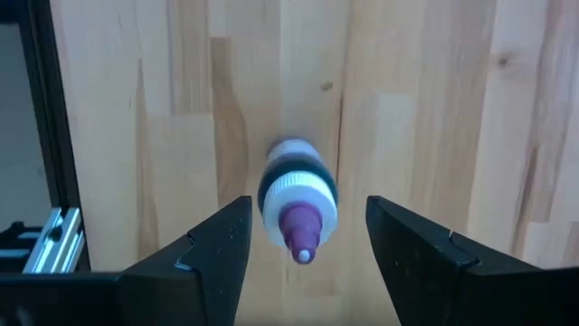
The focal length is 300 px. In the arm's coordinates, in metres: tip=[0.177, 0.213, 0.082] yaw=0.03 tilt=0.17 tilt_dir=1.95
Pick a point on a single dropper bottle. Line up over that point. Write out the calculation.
Single dropper bottle: pixel (297, 196)
Spot straight below the gripper: (317, 207)
Error right in the image ≈ -0.008 m
Error up in the image ≈ 0.004 m
Image right, in the arm's axes = (cos(yaw), sin(yaw)) = (cos(0.03), sin(0.03)) = (1.000, 0.030)
Image up, in the arm's axes = (-sin(yaw), cos(yaw)) = (-0.030, 1.000)
Move = error right · image right + error up · image up = -0.008 · (1.000, 0.030) + 0.004 · (-0.030, 1.000) = (-0.008, 0.004) m
Target = tip + move = (0.177, 0.213) + (-0.008, 0.004) = (0.169, 0.217) m
Distance to move = √((-0.008)² + 0.004²) = 0.009 m
Already lined up (within 0.02 m)? 0.009 < 0.02, so yes
